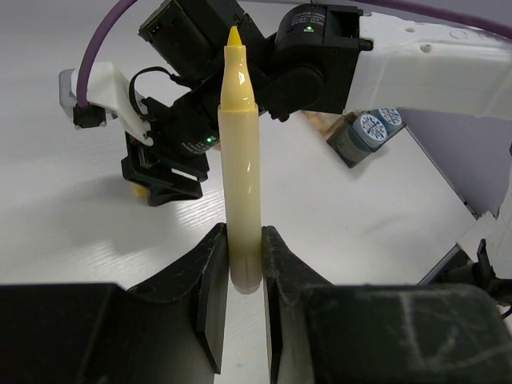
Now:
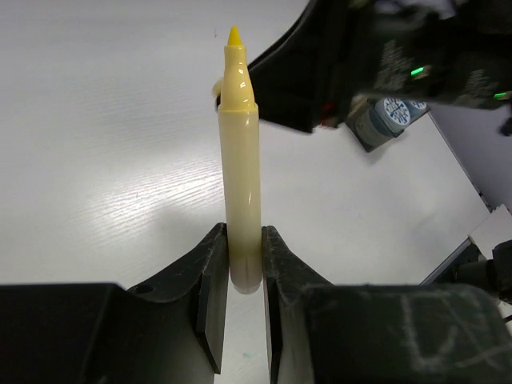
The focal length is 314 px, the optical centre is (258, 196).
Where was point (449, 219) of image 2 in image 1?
[434, 227]
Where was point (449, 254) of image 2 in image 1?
[437, 261]
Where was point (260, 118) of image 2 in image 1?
hidden
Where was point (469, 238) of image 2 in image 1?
[457, 244]
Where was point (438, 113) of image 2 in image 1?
[415, 126]
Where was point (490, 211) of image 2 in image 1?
[476, 218]
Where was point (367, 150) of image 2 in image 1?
[349, 166]
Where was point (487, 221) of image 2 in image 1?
[474, 227]
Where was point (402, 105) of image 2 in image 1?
[378, 122]
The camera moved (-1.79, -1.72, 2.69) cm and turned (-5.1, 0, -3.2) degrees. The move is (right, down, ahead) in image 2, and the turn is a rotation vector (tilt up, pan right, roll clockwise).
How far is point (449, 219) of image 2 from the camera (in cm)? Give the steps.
Same point in image 1: (434, 227)
Lens distortion: small
Without the rotation = (434, 227) rotated by (5.1, 0, 3.2) degrees = (432, 209)
Disparity in x = 432 − 449 = -17 px
Pixels from centre = 432 − 258 = 174 px
Depth = (focal length × move right − pixels from centre × move ahead) / disparity = (314 × (-1.79) − 174 × 2.69) / (-17) = (-562.06 − 468.06) / (-17) = -1030.12 / (-17) = 60.6 cm
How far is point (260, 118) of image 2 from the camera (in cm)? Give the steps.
Same point in image 1: hidden, so can't triangulate
Depth ≈ 24.2 cm
